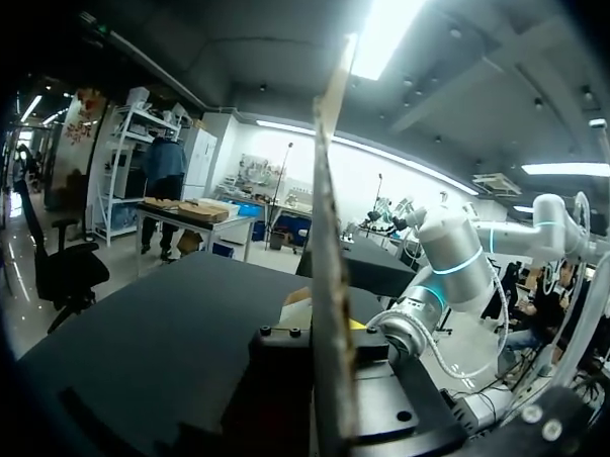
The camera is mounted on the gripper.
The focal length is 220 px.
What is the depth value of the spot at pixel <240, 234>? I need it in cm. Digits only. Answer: 372
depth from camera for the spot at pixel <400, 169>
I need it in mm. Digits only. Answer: 4734
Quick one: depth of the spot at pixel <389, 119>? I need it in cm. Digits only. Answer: 371
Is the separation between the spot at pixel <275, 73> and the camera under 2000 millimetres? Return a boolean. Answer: False
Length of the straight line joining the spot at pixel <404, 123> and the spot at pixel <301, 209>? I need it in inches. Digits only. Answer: 108
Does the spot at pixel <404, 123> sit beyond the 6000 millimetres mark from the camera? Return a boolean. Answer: False
